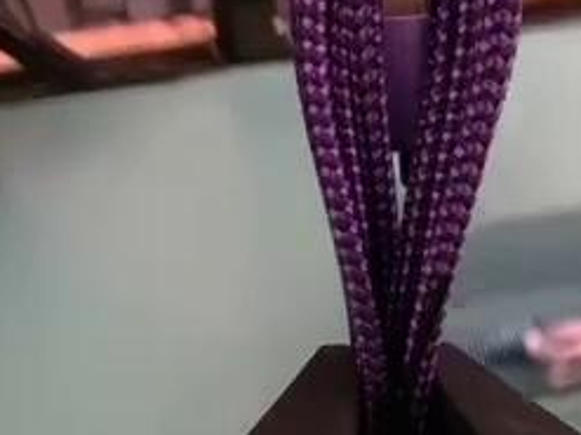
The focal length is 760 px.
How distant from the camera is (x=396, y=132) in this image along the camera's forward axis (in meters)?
0.09

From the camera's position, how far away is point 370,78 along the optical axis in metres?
0.09

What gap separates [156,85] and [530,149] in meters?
0.29

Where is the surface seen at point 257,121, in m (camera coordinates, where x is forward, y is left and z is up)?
(0.530, 0.022, 0.066)

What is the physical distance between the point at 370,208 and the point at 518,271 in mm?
281

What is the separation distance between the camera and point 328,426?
7.7 cm

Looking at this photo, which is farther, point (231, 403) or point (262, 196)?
point (262, 196)

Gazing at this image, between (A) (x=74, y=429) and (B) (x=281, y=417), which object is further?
(A) (x=74, y=429)

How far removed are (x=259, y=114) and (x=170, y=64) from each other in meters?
0.11

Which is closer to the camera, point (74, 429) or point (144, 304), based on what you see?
point (74, 429)

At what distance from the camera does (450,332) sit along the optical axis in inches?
13.54

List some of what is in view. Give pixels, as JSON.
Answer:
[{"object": "dark purple braided USB-C cable", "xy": [401, 118]}]

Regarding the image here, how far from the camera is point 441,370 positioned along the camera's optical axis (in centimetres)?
9.3

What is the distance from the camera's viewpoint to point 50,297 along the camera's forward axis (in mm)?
398

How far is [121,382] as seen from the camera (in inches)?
13.55

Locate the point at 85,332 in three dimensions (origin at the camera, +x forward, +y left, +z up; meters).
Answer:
(0.373, 0.099, -0.056)

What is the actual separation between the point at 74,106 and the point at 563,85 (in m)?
0.36

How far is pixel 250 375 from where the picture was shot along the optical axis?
33.9cm
